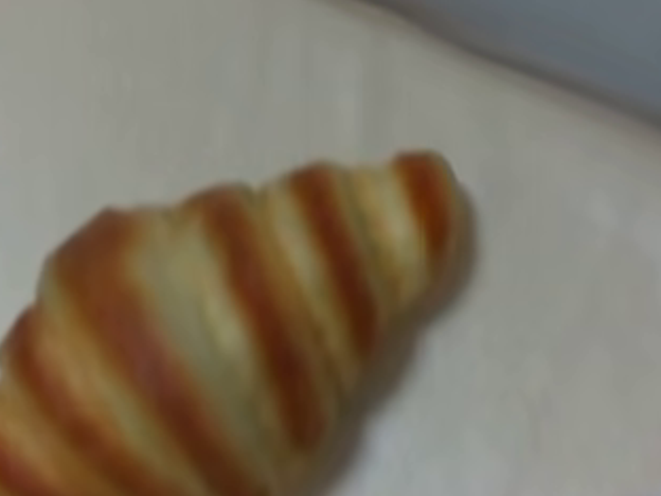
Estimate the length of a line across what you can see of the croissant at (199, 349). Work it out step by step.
Real size ~ 8.3 cm
Endpoints: (55, 250), (331, 440)
Apparent size = sqrt((331 - 55)**2 + (440 - 250)**2) = 335 px
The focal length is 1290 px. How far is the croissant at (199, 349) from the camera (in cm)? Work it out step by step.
Distance = focal length * real size / apparent size = 1290 * 8.3 / 335 = 32.0 cm
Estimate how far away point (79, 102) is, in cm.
36.5
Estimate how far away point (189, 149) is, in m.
0.360
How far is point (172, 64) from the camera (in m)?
0.368
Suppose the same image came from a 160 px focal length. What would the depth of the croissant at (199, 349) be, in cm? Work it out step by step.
Distance = focal length * real size / apparent size = 160 * 8.3 / 335 = 4.0 cm
